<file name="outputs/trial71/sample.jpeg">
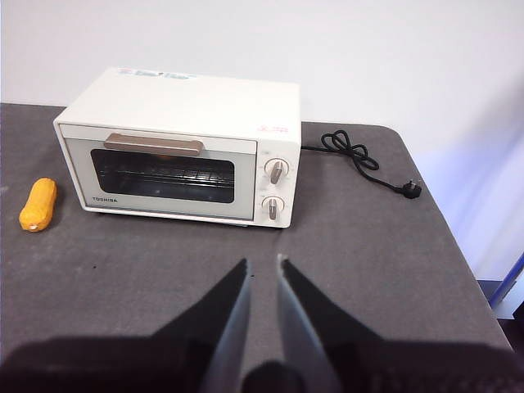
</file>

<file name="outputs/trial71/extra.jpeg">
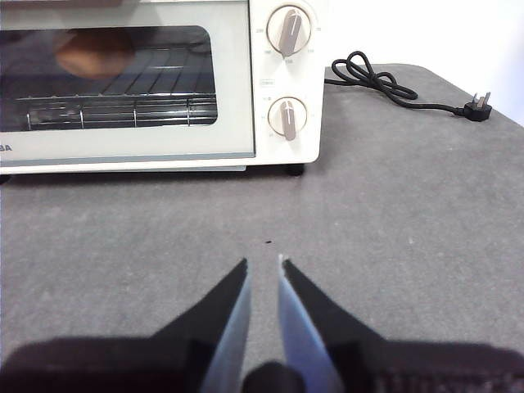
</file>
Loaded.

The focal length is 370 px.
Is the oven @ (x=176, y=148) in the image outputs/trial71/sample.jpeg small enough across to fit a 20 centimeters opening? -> no
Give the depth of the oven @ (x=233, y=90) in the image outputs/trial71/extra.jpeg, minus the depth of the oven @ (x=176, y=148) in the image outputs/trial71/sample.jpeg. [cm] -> -18.8
